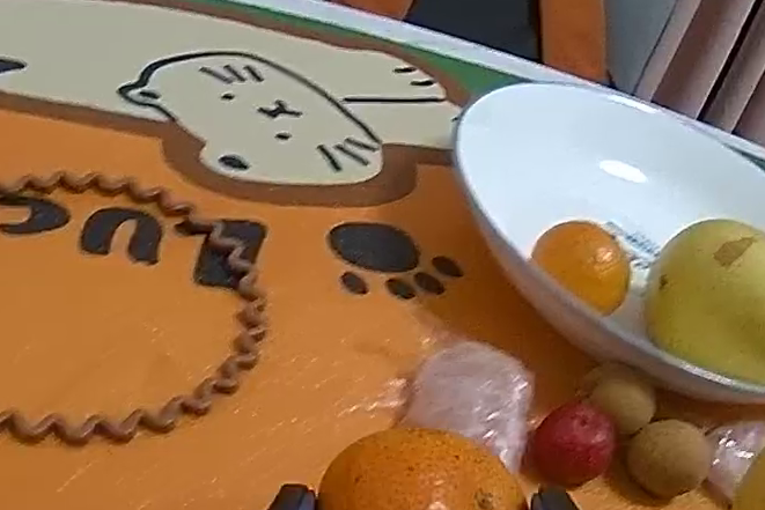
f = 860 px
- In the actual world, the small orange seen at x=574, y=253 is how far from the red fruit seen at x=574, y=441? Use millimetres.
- 75 millimetres
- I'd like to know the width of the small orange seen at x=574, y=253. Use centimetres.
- 3.7 centimetres
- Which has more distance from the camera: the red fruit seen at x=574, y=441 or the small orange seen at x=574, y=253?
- the small orange
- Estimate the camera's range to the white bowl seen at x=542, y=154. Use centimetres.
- 39.7 centimetres
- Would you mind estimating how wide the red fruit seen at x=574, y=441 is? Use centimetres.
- 2.9 centimetres
